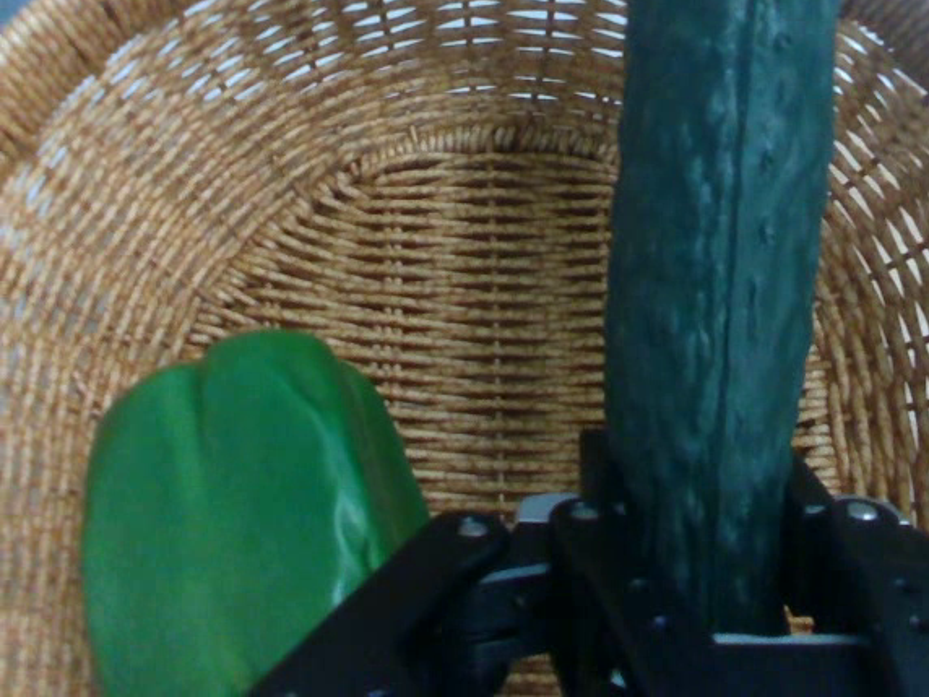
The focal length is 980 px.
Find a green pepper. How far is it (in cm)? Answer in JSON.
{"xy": [229, 520], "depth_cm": 19.6}
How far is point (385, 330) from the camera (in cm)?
27.2
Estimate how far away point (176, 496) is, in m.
0.200
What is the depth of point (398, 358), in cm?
26.9
